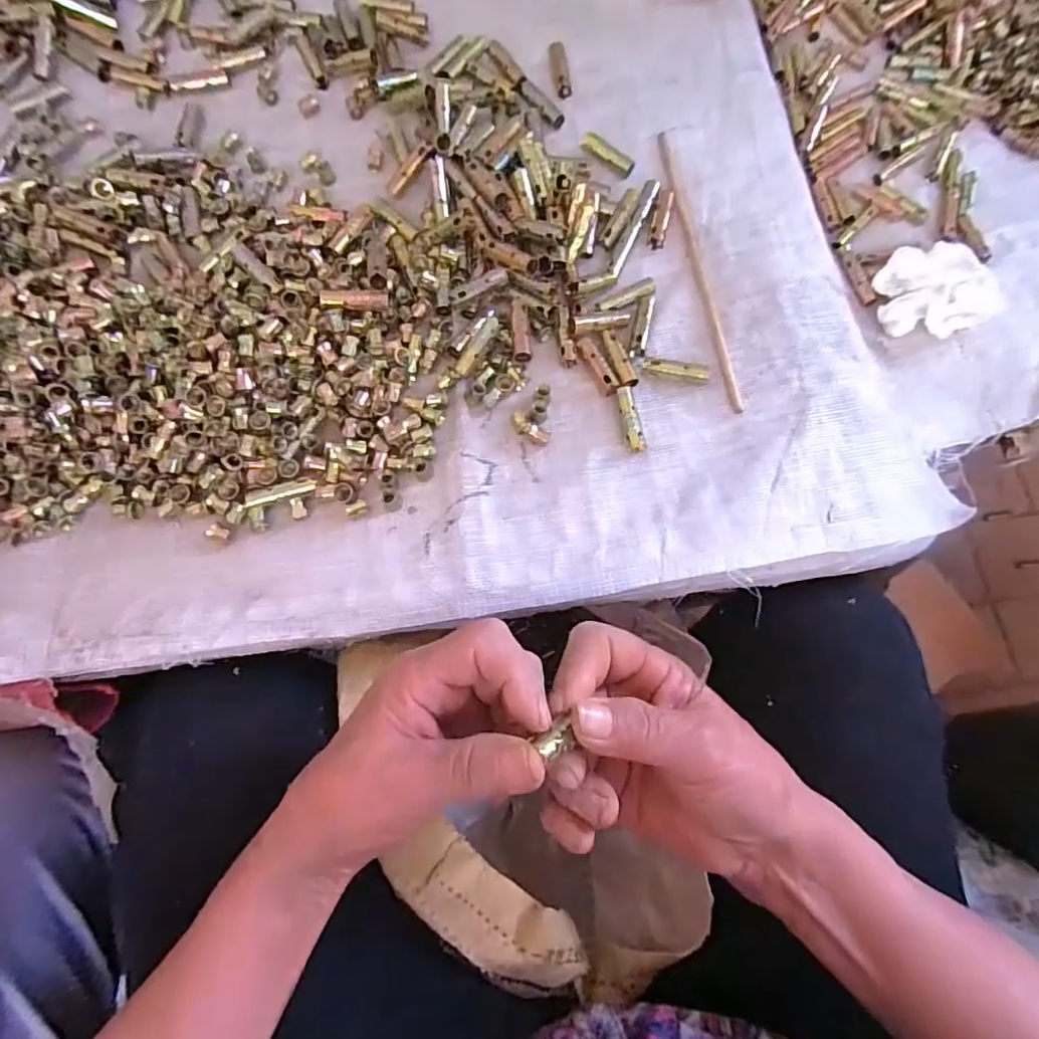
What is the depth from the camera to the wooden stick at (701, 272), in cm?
37.5
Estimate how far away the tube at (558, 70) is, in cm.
41.5
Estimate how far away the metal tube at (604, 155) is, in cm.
39.5
